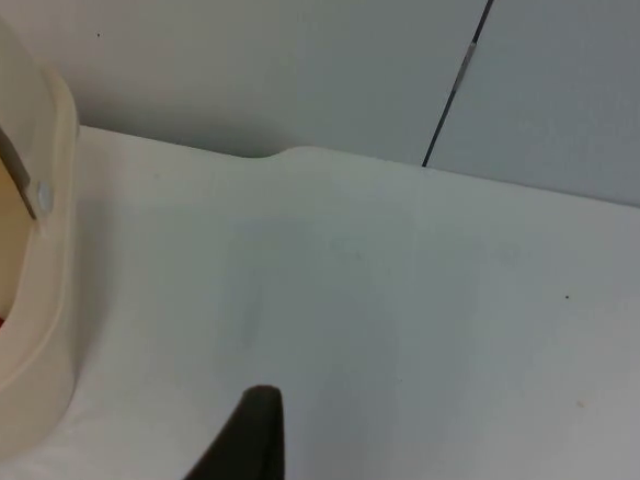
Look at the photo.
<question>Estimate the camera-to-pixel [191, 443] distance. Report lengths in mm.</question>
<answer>The depth is 460 mm.</answer>
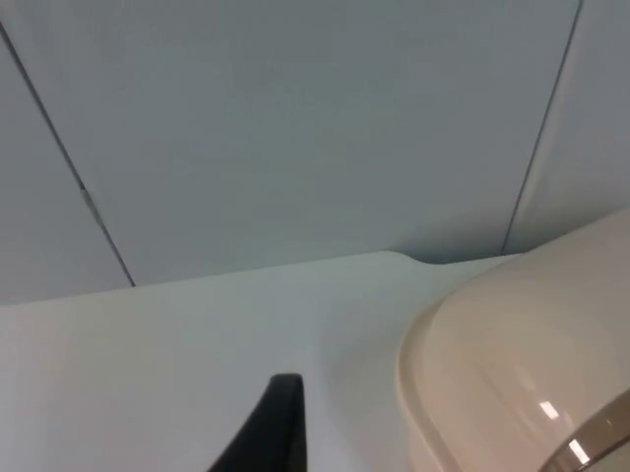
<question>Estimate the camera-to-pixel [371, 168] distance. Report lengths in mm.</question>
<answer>The depth is 542 mm.</answer>
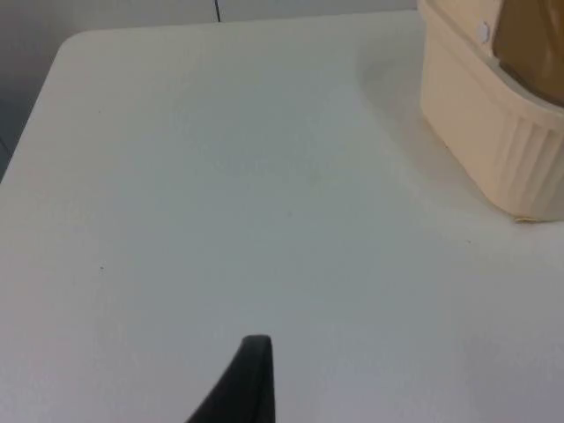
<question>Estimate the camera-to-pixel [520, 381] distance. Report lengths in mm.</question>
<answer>The depth is 384 mm.</answer>
